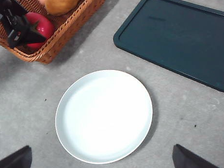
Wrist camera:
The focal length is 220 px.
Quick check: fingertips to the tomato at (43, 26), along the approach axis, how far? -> Approx. 41.5 centimetres
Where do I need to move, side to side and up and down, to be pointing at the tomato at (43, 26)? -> Left 13.1 centimetres; up 4.5 centimetres
